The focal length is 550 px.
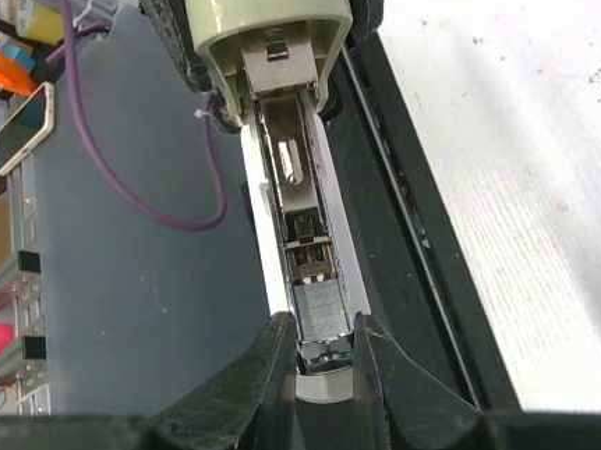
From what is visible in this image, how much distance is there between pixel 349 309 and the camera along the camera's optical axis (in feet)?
0.425

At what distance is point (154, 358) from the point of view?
1.786 feet

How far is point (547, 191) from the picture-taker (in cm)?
32.5

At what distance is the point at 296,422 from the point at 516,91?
0.286m

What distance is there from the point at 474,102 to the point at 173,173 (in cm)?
33.3

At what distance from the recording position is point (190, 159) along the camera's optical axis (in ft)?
1.882

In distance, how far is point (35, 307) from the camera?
0.727 meters

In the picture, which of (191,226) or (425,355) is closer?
(425,355)

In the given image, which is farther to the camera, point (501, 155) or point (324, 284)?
point (501, 155)

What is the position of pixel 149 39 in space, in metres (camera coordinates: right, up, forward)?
(-0.178, 0.220, 0.676)

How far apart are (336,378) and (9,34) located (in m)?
0.826

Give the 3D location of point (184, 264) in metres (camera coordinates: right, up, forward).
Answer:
(-0.112, -0.039, 0.542)

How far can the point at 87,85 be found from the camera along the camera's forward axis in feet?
2.506

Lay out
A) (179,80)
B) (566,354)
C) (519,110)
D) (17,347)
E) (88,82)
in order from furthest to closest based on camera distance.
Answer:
(88,82) > (17,347) > (179,80) > (519,110) > (566,354)

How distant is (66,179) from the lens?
0.741 meters

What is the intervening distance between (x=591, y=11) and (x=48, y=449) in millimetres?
383

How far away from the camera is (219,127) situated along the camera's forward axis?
0.548 meters

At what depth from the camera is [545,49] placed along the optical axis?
0.345 meters

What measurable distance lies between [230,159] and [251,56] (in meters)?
0.437

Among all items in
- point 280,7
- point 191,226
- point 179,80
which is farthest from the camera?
point 179,80

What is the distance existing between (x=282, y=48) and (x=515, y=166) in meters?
0.279

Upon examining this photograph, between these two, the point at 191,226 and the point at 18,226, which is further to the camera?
the point at 18,226

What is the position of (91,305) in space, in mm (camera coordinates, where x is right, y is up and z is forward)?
(-239, -93, 640)
